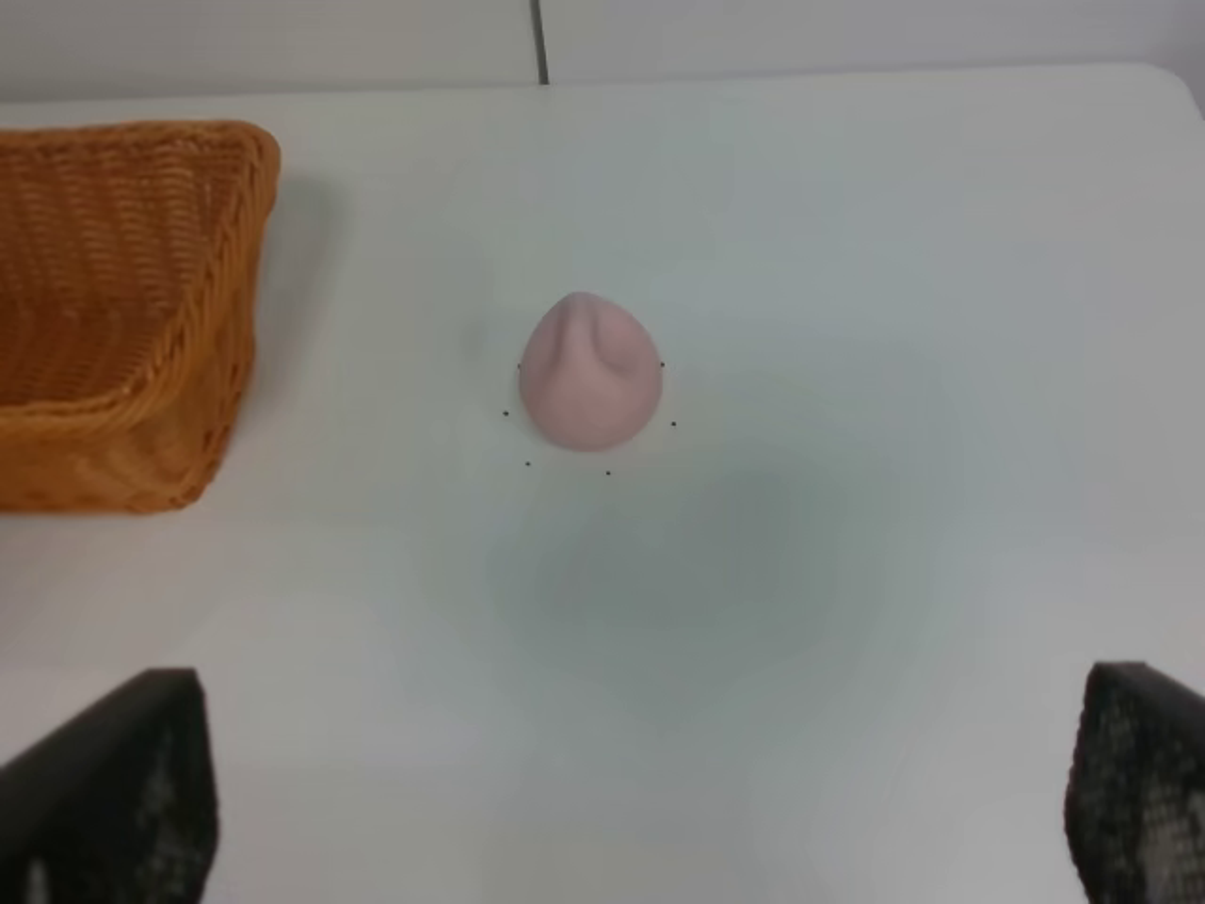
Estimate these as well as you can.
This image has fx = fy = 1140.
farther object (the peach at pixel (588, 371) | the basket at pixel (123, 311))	The basket.
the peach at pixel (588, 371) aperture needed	6.3 cm.
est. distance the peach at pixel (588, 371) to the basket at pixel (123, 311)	25.1 cm.
